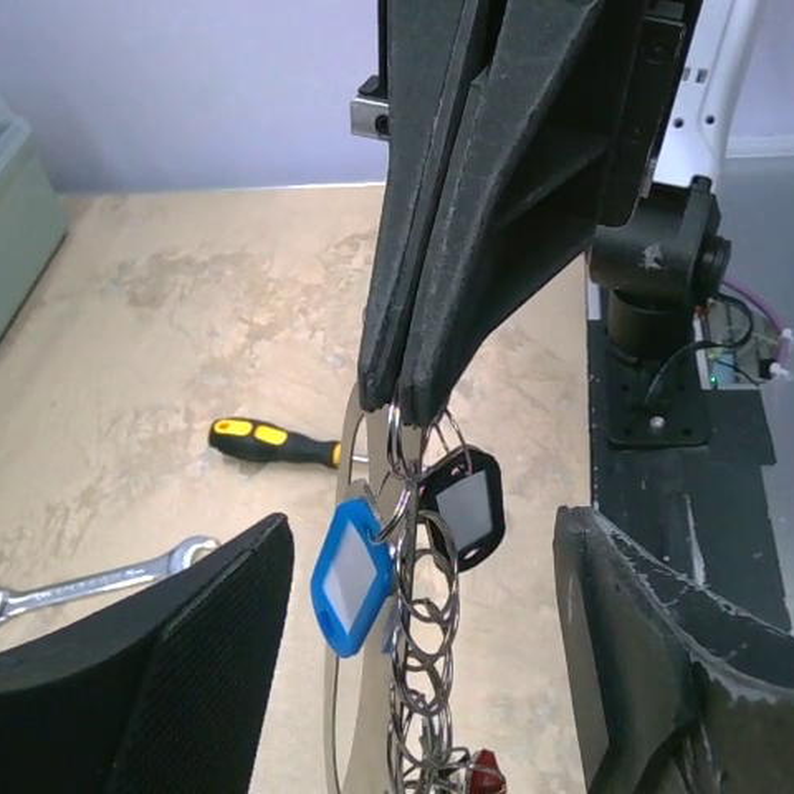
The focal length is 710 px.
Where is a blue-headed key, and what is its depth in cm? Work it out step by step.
Position in the image: (349, 569)
Edge pixels: (316, 565), (389, 592)
Size in pixels = sqrt((389 - 316)^2 + (592 - 565)^2) = 78 px
Physical size: about 1.5 cm
Distance from the camera = focal length * physical size / size in pixels = 710 * 1.5 / 78 = 13.7 cm
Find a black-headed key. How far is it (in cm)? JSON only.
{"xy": [465, 510], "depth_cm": 15.1}
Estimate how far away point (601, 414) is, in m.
0.523
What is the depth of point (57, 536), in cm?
50.1
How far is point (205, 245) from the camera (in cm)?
70.3
